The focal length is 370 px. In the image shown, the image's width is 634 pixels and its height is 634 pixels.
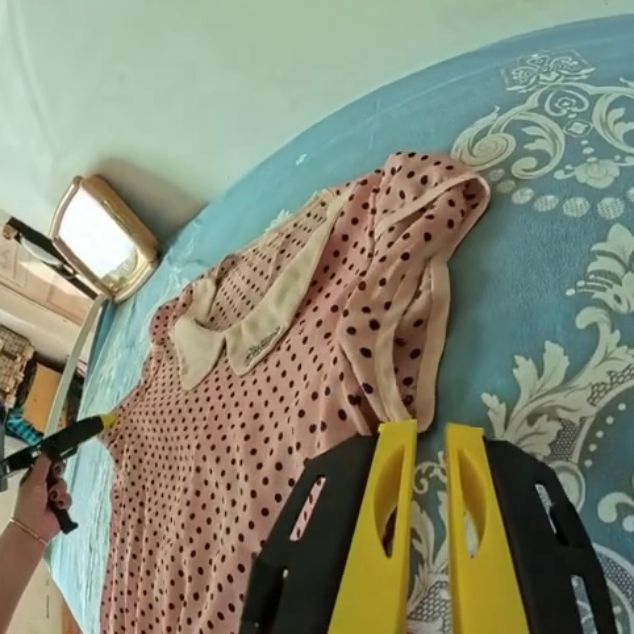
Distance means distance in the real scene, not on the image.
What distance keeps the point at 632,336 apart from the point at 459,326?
113mm

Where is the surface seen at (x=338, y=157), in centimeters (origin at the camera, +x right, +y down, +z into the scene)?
(2.1, -24.6, 56.7)

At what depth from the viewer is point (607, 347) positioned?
15.7 cm

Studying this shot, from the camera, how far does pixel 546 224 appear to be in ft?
0.78

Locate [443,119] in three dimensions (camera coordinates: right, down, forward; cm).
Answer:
(13.7, -25.8, 43.3)

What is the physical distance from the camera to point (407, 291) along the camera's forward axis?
0.28 m

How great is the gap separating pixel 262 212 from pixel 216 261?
123mm

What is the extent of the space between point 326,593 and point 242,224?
705 mm

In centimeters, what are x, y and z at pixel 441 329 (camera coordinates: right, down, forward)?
(8.3, 0.6, 24.3)

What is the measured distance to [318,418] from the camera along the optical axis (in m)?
0.27

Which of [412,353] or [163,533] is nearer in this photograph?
[412,353]

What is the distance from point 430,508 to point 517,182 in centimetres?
27.2

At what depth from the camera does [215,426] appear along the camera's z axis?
396mm

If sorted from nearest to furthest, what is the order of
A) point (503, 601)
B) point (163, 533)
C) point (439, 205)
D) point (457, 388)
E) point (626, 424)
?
point (503, 601) → point (626, 424) → point (457, 388) → point (439, 205) → point (163, 533)

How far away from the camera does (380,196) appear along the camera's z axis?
0.36 meters

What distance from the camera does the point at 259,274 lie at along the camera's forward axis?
1.714 ft

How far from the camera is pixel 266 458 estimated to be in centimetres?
30.1

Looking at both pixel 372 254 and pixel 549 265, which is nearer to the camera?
pixel 549 265

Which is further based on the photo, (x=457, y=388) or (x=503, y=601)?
(x=457, y=388)

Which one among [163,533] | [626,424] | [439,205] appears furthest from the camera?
[163,533]

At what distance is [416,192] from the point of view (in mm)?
327

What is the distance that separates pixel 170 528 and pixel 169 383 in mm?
244

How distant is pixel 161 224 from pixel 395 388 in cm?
113.5
